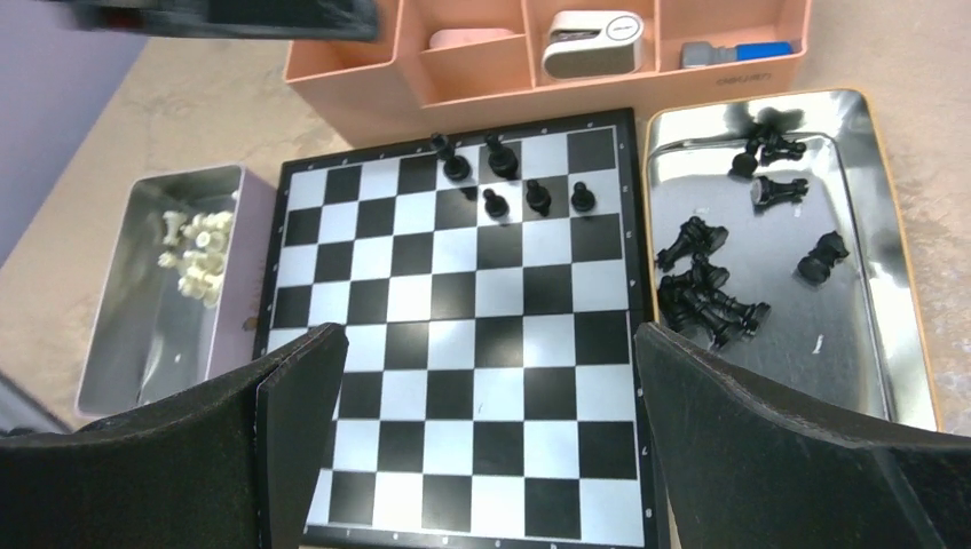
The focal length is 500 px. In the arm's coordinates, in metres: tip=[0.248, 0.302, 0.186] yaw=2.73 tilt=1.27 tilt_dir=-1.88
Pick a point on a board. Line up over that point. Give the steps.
Board: pixel (490, 454)
Going straight down, the gripper lands at: (572, 397)
Error right in the image: about -0.050 m
Error up in the image: about -0.032 m
Image right, in the arm's axes = (cos(yaw), sin(yaw)) = (cos(2.73), sin(2.73)) = (-0.916, 0.400)
Image up, in the arm's axes = (-sin(yaw), cos(yaw)) = (-0.400, -0.916)
Move = error right * image right + error up * image up = -0.050 * (-0.916, 0.400) + (-0.032) * (-0.400, -0.916) = (0.059, 0.009) m
Target = tip + move = (0.248, 0.302) + (0.059, 0.009) = (0.307, 0.311) m
Distance to move = sqrt(0.059^2 + 0.009^2) = 0.060 m
Lined up to begin with (within 0.02 m)? 0.060 >= 0.02, so no
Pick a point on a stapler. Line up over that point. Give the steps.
Stapler: pixel (594, 48)
Going straight down, the gripper lands at: (572, 397)
Error right in the image: about 0.032 m
Error up in the image: about 0.210 m
Image right, in the arm's axes = (cos(yaw), sin(yaw)) = (cos(2.73), sin(2.73)) = (-0.916, 0.400)
Image up, in the arm's axes = (-sin(yaw), cos(yaw)) = (-0.400, -0.916)
Move = error right * image right + error up * image up = 0.032 * (-0.916, 0.400) + 0.210 * (-0.400, -0.916) = (-0.113, -0.180) m
Target = tip + move = (0.248, 0.302) + (-0.113, -0.180) = (0.135, 0.122) m
Distance to move = sqrt((-0.113)^2 + (-0.180)^2) = 0.213 m
Lined up to begin with (within 0.02 m)? 0.213 >= 0.02, so no
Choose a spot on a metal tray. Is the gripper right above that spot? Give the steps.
Metal tray: pixel (837, 343)
Going straight down, the gripper lands at: (572, 397)
Error right in the image: about 0.146 m
Error up in the image: about 0.026 m
Image right, in the arm's axes = (cos(yaw), sin(yaw)) = (cos(2.73), sin(2.73)) = (-0.916, 0.400)
Image up, in the arm's axes = (-sin(yaw), cos(yaw)) = (-0.400, -0.916)
Move = error right * image right + error up * image up = 0.146 * (-0.916, 0.400) + 0.026 * (-0.400, -0.916) = (-0.144, 0.035) m
Target = tip + move = (0.248, 0.302) + (-0.144, 0.035) = (0.104, 0.337) m
Distance to move = sqrt((-0.144)^2 + 0.035^2) = 0.148 m
Lined up (within 0.02 m)? 0.148 >= 0.02, so no
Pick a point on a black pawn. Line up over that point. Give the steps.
Black pawn: pixel (504, 162)
Going straight down, the gripper lands at: (572, 397)
Error right in the image: about -0.037 m
Error up in the image: about 0.157 m
Image right, in the arm's axes = (cos(yaw), sin(yaw)) = (cos(2.73), sin(2.73)) = (-0.916, 0.400)
Image up, in the arm's axes = (-sin(yaw), cos(yaw)) = (-0.400, -0.916)
Move = error right * image right + error up * image up = -0.037 * (-0.916, 0.400) + 0.157 * (-0.400, -0.916) = (-0.029, -0.159) m
Target = tip + move = (0.248, 0.302) + (-0.029, -0.159) = (0.219, 0.143) m
Distance to move = sqrt((-0.029)^2 + (-0.159)^2) = 0.162 m
Lined up to begin with (within 0.02 m)? 0.162 >= 0.02, so no
